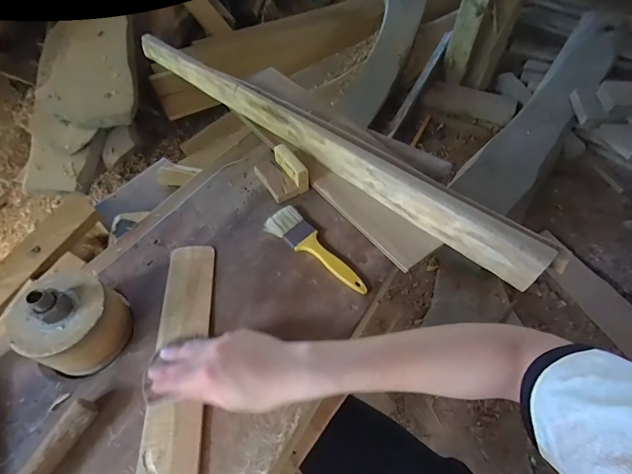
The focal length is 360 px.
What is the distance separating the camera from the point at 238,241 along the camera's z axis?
0.525m

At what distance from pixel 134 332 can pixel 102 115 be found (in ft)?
4.328

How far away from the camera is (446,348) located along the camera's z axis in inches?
14.89

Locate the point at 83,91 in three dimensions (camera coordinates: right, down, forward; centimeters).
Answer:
(-95.5, -59.9, 146.2)

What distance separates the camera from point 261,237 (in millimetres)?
526

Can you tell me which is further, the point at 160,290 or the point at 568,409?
the point at 160,290

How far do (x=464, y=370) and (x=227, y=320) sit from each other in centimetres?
28.5

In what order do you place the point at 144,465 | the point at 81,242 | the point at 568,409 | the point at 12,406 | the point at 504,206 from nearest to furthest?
1. the point at 568,409
2. the point at 144,465
3. the point at 12,406
4. the point at 81,242
5. the point at 504,206

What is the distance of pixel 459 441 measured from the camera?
1021mm

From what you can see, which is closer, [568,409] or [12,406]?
[568,409]

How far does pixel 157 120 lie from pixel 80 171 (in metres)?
0.504

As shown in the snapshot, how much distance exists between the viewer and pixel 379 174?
53.2 cm

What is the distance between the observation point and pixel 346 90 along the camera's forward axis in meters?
1.803

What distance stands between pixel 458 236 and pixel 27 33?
7.262 ft

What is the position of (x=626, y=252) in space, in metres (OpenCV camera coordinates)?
(1.104, 0.055, 1.267)

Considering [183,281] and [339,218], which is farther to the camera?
[339,218]

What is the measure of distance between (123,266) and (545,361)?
52.2cm

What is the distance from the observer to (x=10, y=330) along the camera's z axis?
0.382m

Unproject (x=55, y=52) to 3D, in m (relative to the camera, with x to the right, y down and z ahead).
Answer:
(-1.157, -0.821, 1.581)

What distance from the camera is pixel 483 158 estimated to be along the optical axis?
5.058 ft

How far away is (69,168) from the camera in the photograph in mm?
1374

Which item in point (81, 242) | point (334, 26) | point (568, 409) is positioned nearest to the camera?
point (568, 409)

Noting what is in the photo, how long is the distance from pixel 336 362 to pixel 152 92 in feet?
5.701
